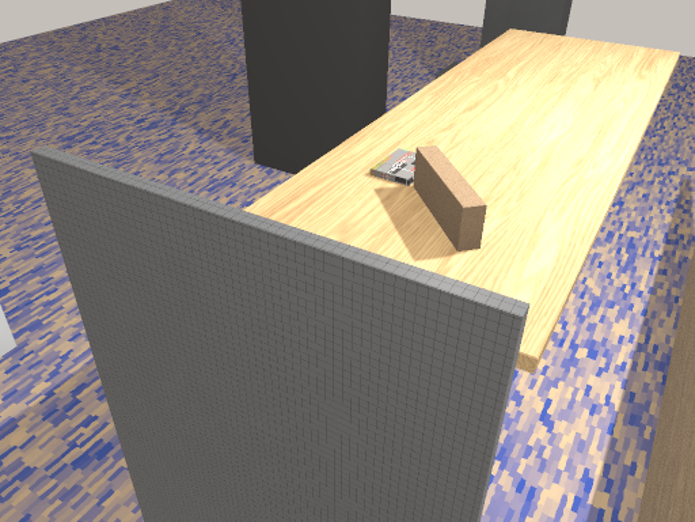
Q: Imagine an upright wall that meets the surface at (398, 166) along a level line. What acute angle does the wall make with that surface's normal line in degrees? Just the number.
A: 0
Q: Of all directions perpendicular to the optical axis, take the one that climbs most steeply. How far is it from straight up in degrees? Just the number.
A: 34
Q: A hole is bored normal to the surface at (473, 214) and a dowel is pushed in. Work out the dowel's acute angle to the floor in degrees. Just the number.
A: 1
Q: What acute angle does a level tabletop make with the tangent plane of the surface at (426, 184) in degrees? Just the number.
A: 90
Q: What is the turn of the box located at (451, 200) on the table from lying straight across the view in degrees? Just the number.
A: 77
